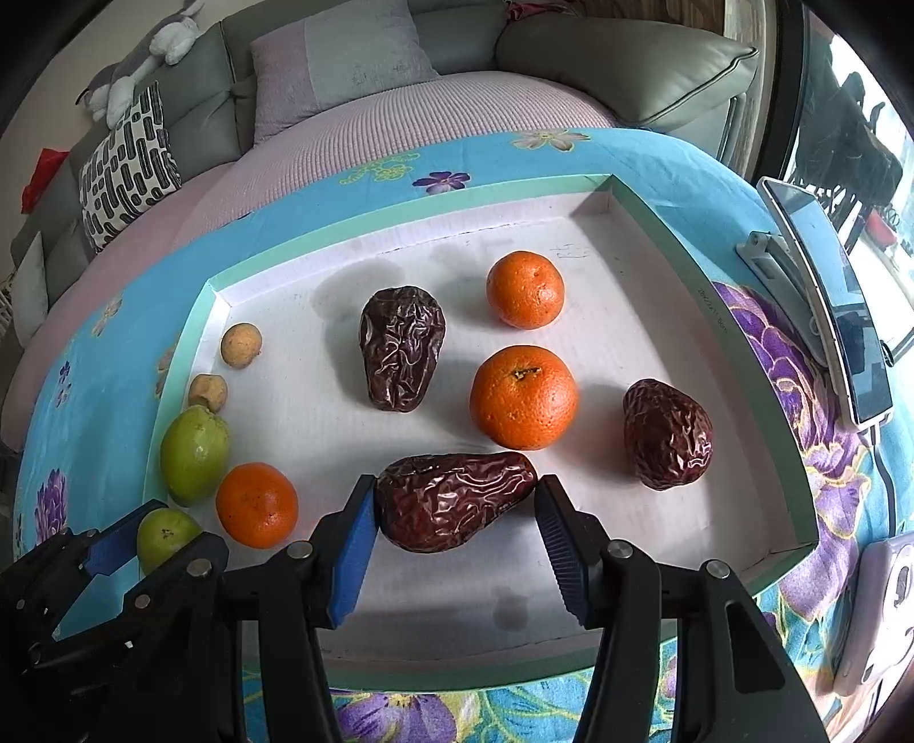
Operator: Estimate how far the wrinkled dark brown date near 433,501 lies from the white tray near 474,615 in the physical scene.
Robot: 0.050 metres.
Operator: teleop here, will the wrinkled dark brown date near 433,501 fit between the pads at 0.05 metres open? Answer yes or no.
Robot: Yes.
Operator: Quick one: the blue flowered blanket near 696,202 or the white tray near 474,615, which is farther out from the camera?
Robot: The blue flowered blanket.
